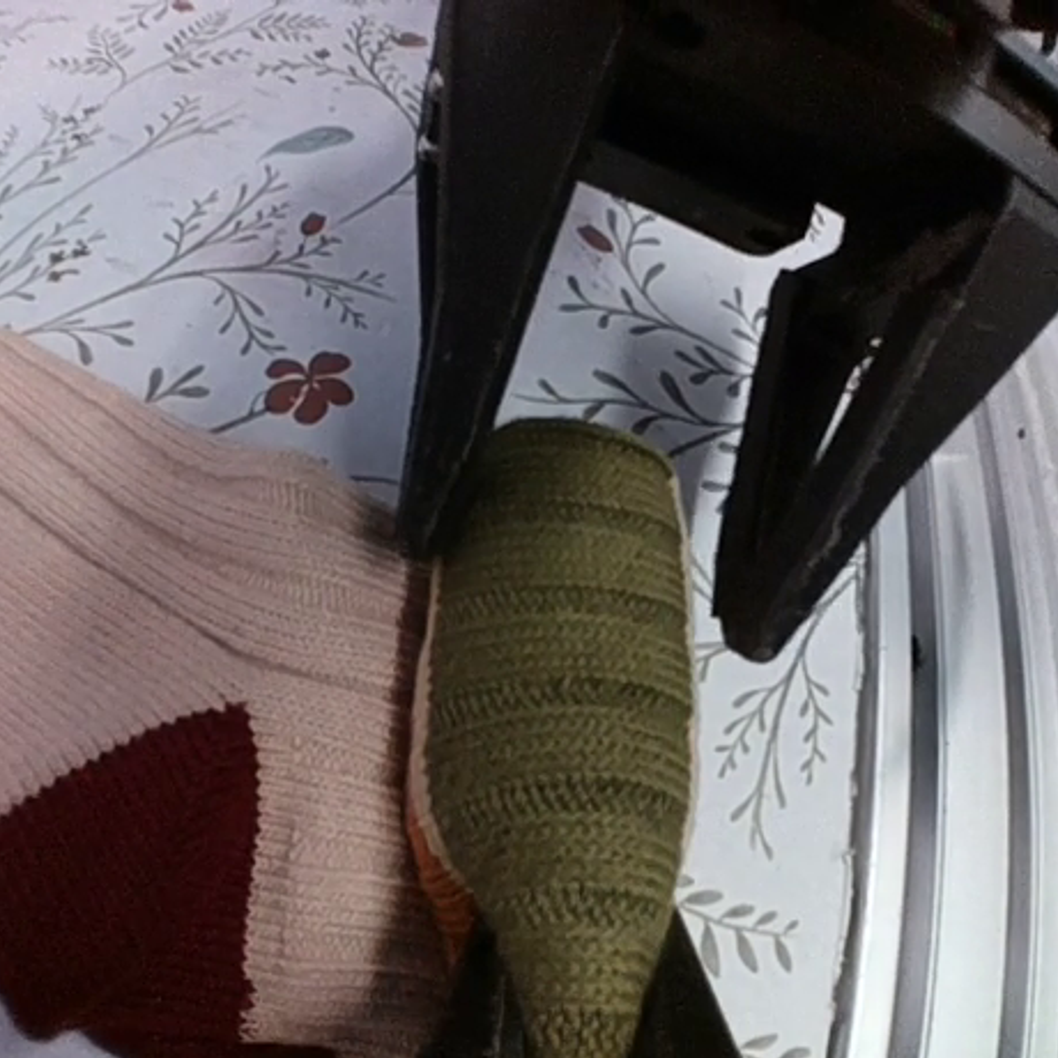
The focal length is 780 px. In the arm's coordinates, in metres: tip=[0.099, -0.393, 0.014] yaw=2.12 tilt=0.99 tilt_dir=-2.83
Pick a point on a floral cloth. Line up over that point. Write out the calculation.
Floral cloth: at (157, 185)
Spot straight below the gripper: (580, 937)
Offset right in the picture ≈ -0.096 m
Offset up in the picture ≈ 0.147 m
Picture right, in the arm's axes = (cos(yaw), sin(yaw)) = (cos(2.12), sin(2.12)) = (-0.522, 0.853)
Picture up, in the arm's axes = (-sin(yaw), cos(yaw)) = (-0.853, -0.522)
Move = offset right * picture right + offset up * picture up = -0.096 * (-0.522, 0.853) + 0.147 * (-0.853, -0.522) = (-0.075, -0.159) m
Goal = tip + move = (0.099, -0.393) + (-0.075, -0.159) = (0.024, -0.552) m
Length of the move = sqrt((-0.075)^2 + (-0.159)^2) = 0.176 m
Lined up already (within 0.02 m)? 0.176 >= 0.02, so no
